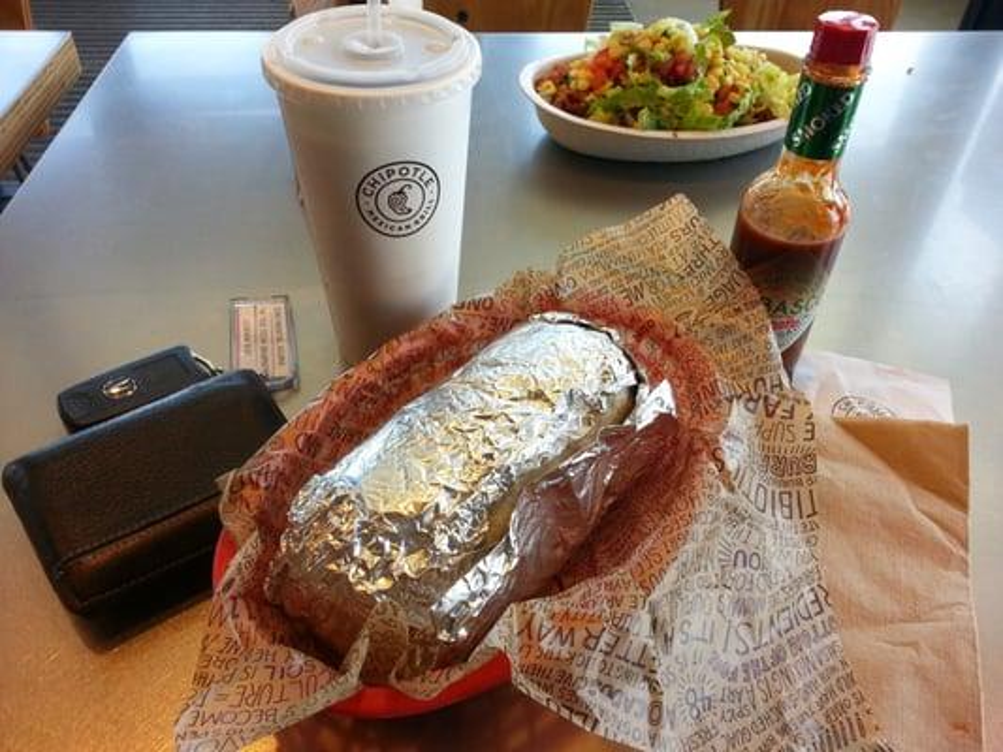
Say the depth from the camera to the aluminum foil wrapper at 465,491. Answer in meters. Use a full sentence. Along the camera's viewing axis, the aluminum foil wrapper at 465,491 is 0.471 meters out.
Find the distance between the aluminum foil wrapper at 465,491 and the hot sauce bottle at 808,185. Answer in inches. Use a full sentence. The Euclidean distance from the aluminum foil wrapper at 465,491 to the hot sauce bottle at 808,185 measures 8.5 inches.
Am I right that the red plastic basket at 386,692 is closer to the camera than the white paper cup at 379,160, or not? Yes
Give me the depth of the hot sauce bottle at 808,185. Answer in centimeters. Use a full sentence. The depth of the hot sauce bottle at 808,185 is 55.4 centimeters.
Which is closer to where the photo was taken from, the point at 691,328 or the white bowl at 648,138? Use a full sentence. Out of the point at 691,328 and the white bowl at 648,138, closest to the camera is the point at 691,328.
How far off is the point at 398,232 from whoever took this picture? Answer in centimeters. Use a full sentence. From where the picture was taken, the point at 398,232 is about 55.4 centimeters away.
